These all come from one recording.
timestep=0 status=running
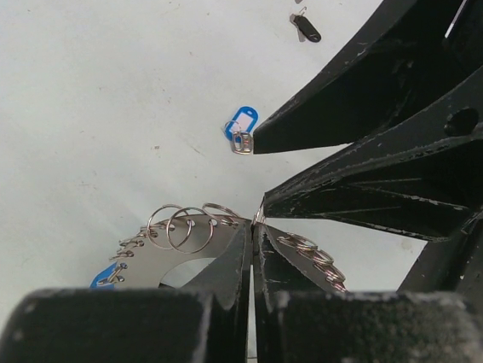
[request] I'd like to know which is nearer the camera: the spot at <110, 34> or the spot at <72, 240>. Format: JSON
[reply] {"answer": "spot at <72, 240>"}
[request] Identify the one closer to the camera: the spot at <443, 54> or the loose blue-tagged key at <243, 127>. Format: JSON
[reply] {"answer": "spot at <443, 54>"}
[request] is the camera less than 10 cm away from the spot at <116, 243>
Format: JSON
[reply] {"answer": false}
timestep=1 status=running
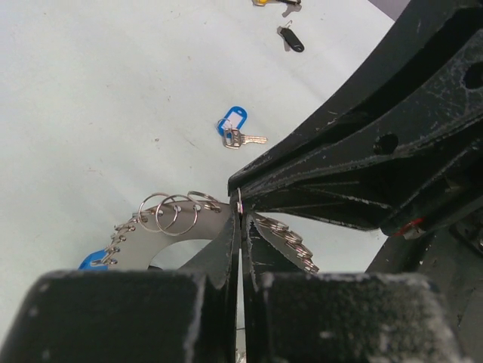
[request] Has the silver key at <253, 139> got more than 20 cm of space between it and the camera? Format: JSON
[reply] {"answer": true}
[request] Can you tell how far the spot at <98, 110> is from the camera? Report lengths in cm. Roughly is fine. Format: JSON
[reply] {"answer_cm": 31}
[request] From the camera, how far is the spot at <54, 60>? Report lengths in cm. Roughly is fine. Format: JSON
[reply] {"answer_cm": 32}
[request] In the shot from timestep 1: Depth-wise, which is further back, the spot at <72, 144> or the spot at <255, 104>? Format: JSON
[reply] {"answer": "spot at <255, 104>"}
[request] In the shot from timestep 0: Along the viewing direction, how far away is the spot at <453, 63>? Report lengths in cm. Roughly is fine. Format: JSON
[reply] {"answer_cm": 14}
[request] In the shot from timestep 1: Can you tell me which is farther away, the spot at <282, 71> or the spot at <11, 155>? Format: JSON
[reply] {"answer": "spot at <282, 71>"}
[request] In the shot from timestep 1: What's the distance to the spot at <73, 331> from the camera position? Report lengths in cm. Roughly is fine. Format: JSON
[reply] {"answer_cm": 3}
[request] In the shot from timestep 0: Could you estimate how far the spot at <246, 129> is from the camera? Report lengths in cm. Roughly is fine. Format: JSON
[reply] {"answer_cm": 35}
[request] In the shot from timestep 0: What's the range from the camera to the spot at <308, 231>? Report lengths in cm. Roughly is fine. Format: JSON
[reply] {"answer_cm": 30}
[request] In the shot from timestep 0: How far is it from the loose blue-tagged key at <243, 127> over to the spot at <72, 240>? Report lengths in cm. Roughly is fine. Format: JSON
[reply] {"answer_cm": 19}
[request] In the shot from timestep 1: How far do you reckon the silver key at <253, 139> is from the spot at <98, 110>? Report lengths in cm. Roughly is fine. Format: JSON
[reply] {"answer_cm": 17}
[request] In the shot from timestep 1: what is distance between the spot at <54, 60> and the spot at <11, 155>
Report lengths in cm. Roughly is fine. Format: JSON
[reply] {"answer_cm": 12}
